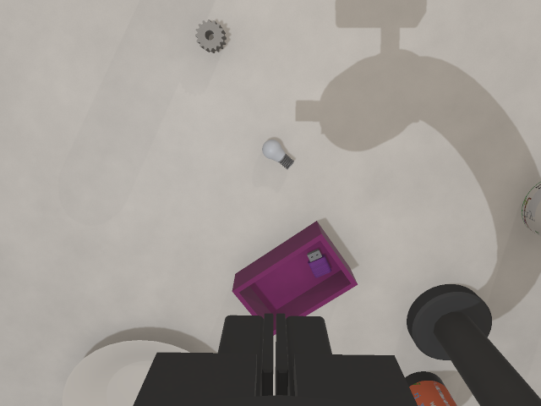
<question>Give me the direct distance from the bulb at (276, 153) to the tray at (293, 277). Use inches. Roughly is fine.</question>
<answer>approximately 6 inches</answer>
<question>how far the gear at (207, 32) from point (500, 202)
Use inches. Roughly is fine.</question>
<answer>approximately 13 inches</answer>
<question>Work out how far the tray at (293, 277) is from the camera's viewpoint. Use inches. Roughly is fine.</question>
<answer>approximately 16 inches</answer>
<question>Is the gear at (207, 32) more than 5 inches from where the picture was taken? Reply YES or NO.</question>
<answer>YES</answer>
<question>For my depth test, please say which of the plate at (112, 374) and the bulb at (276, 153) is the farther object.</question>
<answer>the plate</answer>
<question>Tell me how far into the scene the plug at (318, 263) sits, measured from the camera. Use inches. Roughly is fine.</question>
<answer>approximately 16 inches</answer>
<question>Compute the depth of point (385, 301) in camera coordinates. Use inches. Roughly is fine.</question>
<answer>approximately 17 inches</answer>
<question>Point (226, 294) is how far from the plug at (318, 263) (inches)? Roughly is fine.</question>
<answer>approximately 4 inches</answer>
